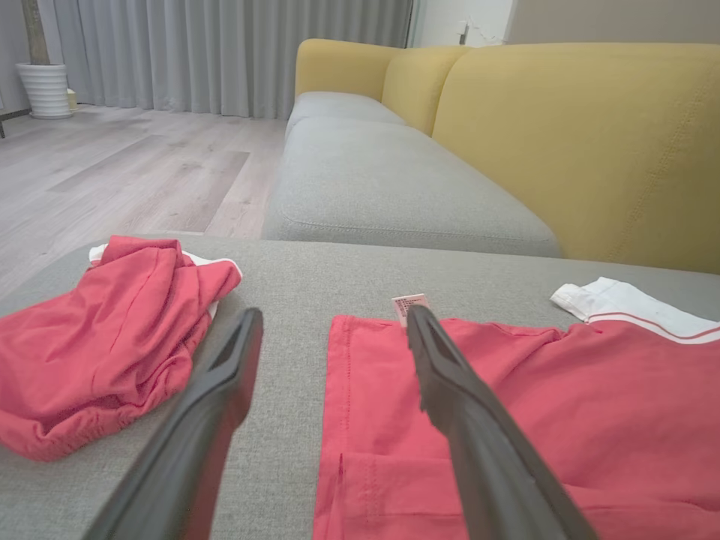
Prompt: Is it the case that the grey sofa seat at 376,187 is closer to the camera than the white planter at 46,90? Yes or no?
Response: Yes.

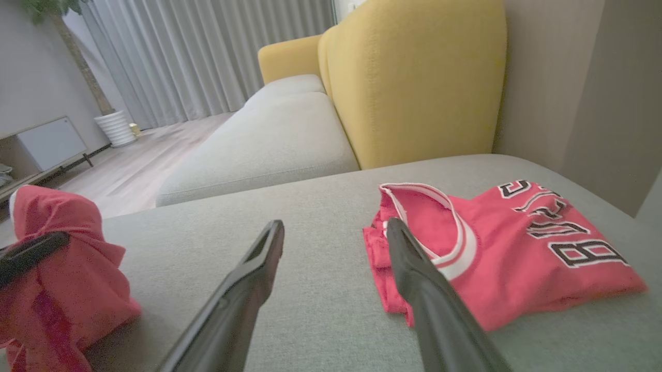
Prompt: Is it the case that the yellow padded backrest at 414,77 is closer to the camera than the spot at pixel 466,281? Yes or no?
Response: No.

